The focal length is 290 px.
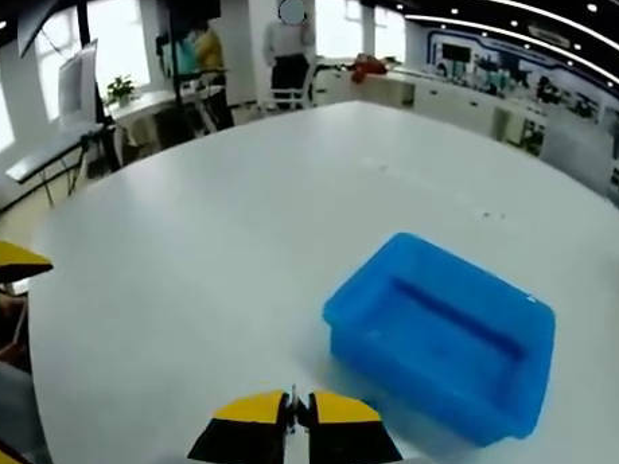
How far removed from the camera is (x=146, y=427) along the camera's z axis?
148 millimetres

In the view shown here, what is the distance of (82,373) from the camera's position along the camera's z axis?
6.82 inches

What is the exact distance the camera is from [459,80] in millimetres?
3954

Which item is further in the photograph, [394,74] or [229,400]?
[394,74]

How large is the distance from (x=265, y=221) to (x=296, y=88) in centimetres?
223.5

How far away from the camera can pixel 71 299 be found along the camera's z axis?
24.3cm

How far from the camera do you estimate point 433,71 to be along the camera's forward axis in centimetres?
446.0

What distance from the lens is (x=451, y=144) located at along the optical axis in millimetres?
657

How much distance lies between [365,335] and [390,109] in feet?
3.24

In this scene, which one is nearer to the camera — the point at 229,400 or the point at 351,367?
the point at 229,400

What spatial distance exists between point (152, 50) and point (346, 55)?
3522 mm

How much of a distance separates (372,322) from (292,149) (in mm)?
432

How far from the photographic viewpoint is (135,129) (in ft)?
8.31

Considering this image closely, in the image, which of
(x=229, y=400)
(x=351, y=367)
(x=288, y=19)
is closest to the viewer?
(x=229, y=400)

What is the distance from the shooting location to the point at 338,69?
2.87 metres

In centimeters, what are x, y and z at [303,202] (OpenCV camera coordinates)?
(-0.8, -4.2, 40.0)

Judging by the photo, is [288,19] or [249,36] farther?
[249,36]

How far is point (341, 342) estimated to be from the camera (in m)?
0.19

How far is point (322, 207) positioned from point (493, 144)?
677 millimetres

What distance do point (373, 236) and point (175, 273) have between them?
232 mm

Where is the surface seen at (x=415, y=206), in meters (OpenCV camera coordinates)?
(0.153, -0.038, 0.393)

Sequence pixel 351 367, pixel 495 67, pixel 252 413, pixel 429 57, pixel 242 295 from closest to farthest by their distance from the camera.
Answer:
1. pixel 252 413
2. pixel 351 367
3. pixel 242 295
4. pixel 495 67
5. pixel 429 57

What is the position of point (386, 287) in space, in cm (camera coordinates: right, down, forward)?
(7.3, 5.1, 25.6)
